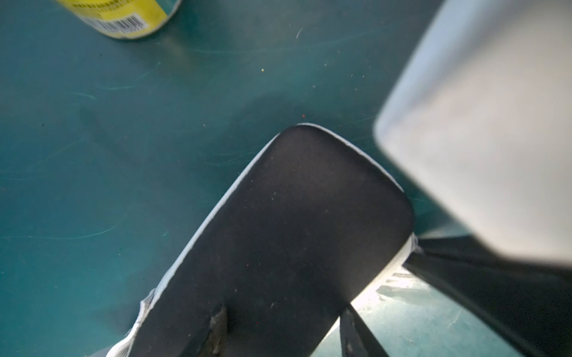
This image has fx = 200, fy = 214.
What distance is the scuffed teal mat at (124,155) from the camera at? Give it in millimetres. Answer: 117
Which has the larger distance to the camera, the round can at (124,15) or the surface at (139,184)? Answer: surface at (139,184)
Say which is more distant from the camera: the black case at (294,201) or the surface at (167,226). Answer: surface at (167,226)
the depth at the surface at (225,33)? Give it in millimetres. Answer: 102
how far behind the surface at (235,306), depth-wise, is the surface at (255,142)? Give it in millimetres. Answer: 20
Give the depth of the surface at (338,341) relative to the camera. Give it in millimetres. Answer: 112
